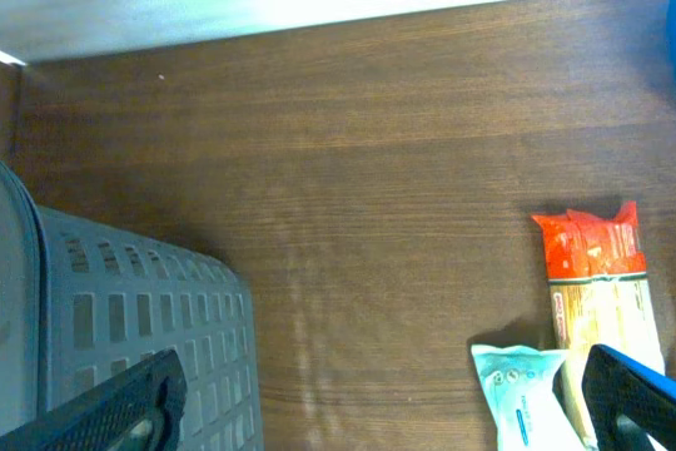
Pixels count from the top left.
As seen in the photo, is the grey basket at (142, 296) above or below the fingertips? above
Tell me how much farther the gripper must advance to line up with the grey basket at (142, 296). 14.1 centimetres
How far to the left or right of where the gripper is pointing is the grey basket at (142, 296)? left: 15.6 centimetres
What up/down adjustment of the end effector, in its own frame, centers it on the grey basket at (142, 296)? down: 8.1 centimetres
